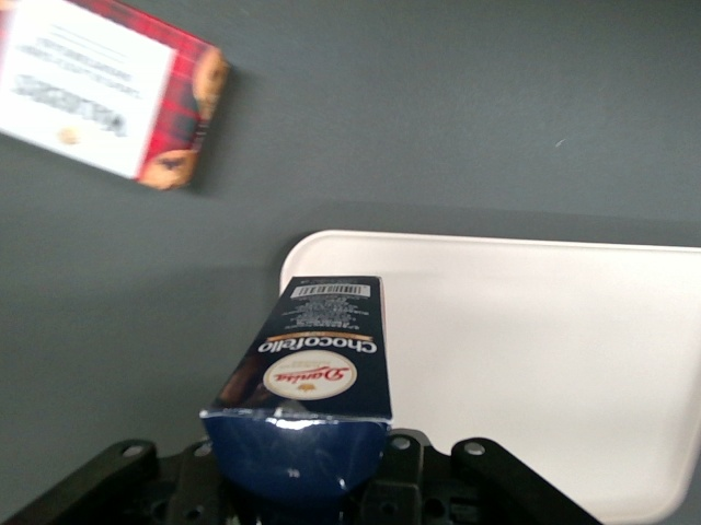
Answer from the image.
Operator: The surface at <230, 24> and the surface at <623, 336>: distance? I need it in metres.
Robot: ~0.369 metres
Operator: What depth does the camera see the surface at <679, 141> at? I need it in metres.
Robot: ~0.301 metres
Operator: How much more distant from the viewpoint is the surface at <429, 101> than the surface at <301, 319>? I need it in metres.
Robot: ~0.151 metres
